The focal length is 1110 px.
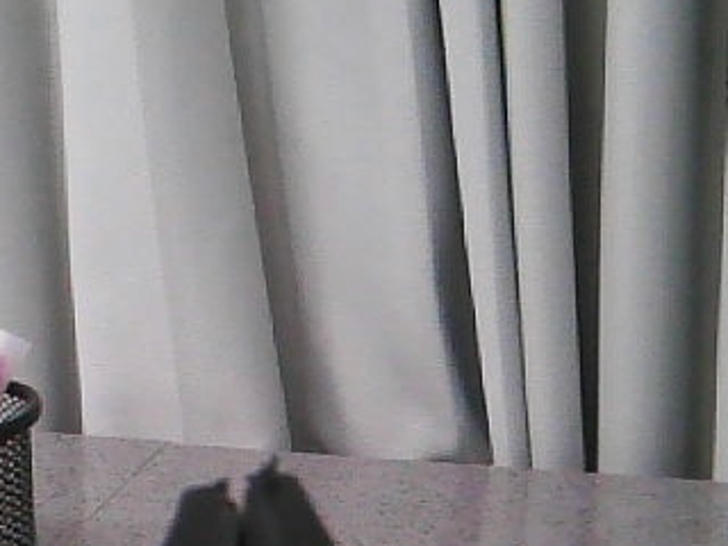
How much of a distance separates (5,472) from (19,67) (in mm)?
355

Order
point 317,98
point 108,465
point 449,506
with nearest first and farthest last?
1. point 449,506
2. point 108,465
3. point 317,98

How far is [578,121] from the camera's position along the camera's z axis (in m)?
0.62

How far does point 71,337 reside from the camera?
69.0 cm

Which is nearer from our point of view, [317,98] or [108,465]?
[108,465]

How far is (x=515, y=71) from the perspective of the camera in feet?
1.97

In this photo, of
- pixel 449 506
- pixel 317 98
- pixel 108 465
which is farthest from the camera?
pixel 317 98

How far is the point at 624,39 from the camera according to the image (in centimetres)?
59.6

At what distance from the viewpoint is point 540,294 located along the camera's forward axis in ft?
2.04

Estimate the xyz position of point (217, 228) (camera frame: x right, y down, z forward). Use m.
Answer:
(-0.084, -0.025, 0.634)

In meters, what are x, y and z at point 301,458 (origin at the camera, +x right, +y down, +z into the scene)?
(-0.035, 0.105, 0.629)

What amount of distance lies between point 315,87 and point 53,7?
0.543 feet

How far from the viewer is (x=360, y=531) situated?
0.53m

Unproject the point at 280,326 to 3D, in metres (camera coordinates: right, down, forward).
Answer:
(-0.050, 0.032, 0.668)

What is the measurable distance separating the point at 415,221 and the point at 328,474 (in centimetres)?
15.1

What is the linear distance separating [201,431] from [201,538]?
569mm

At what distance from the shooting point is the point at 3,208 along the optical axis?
2.199ft

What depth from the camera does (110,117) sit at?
0.63 meters

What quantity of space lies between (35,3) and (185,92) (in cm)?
12.1

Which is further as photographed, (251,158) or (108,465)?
(251,158)

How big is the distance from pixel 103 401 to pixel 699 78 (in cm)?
38.4

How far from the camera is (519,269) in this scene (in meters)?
0.62
